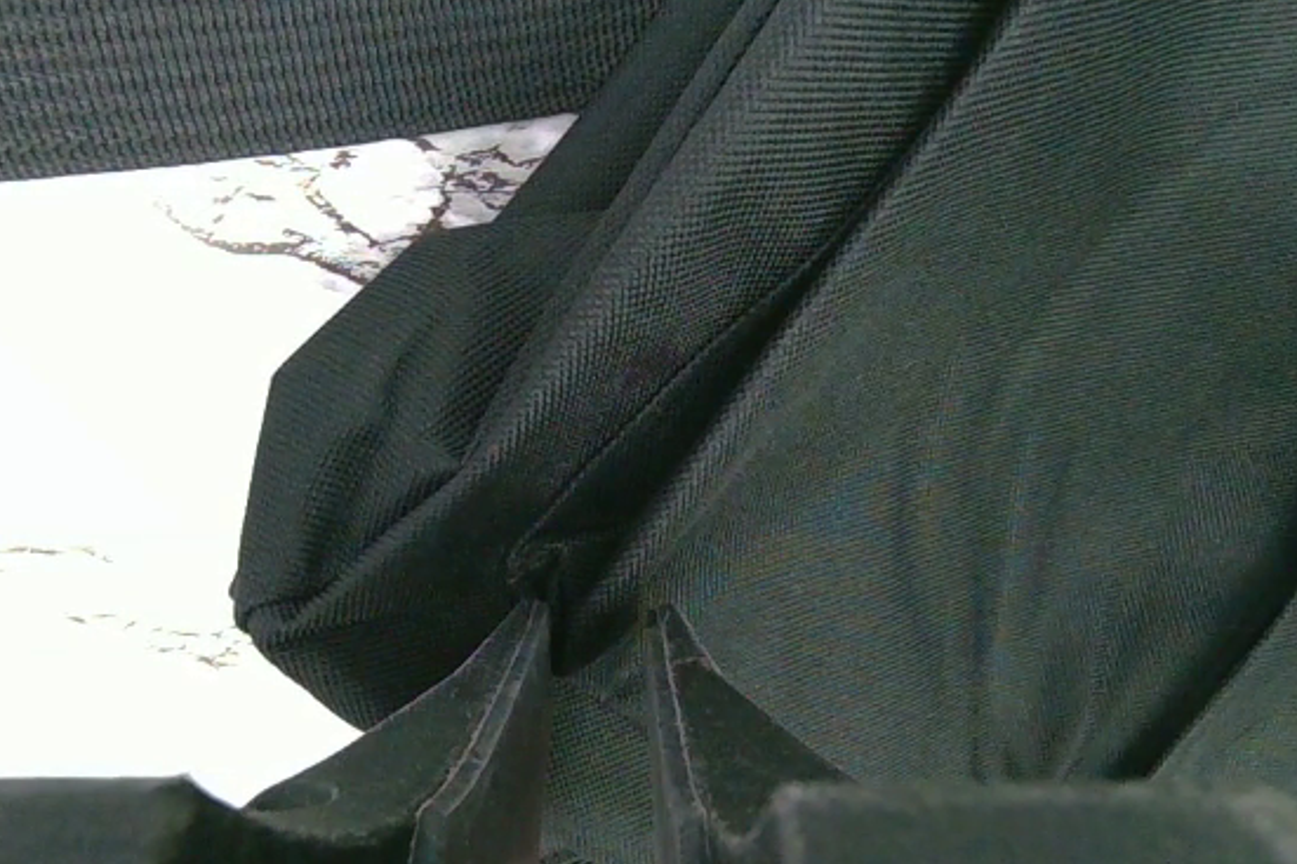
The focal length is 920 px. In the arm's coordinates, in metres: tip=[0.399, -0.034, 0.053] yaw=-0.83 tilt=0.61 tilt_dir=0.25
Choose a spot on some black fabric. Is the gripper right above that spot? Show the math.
Black fabric: at (954, 361)
Going straight down, the gripper lands at: (594, 616)
Error right in the picture ~ 0.072 m
Error up in the picture ~ 0.036 m
Picture right, in the arm's axes = (cos(yaw), sin(yaw)) = (cos(-0.83), sin(-0.83)) = (0.675, -0.738)
Picture up, in the arm's axes = (-sin(yaw), cos(yaw)) = (0.738, 0.675)
Move = error right * picture right + error up * picture up = 0.072 * (0.675, -0.738) + 0.036 * (0.738, 0.675) = (0.075, -0.029) m
New position = tip + move = (0.399, -0.034) + (0.075, -0.029) = (0.474, -0.063) m
Distance to move = sqrt(0.075**2 + (-0.029)**2) = 0.080 m
Lined up (within 0.02 m)? 0.080 >= 0.02, so no
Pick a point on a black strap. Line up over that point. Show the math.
Black strap: at (50, 74)
Going straight down, the gripper lands at: (594, 616)
Error right in the picture ~ -0.070 m
Error up in the picture ~ 0.082 m
Picture right, in the arm's axes = (cos(yaw), sin(yaw)) = (cos(-0.83), sin(-0.83)) = (0.675, -0.738)
Picture up, in the arm's axes = (-sin(yaw), cos(yaw)) = (0.738, 0.675)
Move = error right * picture right + error up * picture up = -0.070 * (0.675, -0.738) + 0.082 * (0.738, 0.675) = (0.013, 0.107) m
New position = tip + move = (0.399, -0.034) + (0.013, 0.107) = (0.412, 0.073) m
Distance to move = sqrt(0.013**2 + 0.107**2) = 0.108 m
Lined up before moving (within 0.02 m)? 0.108 >= 0.02, so no
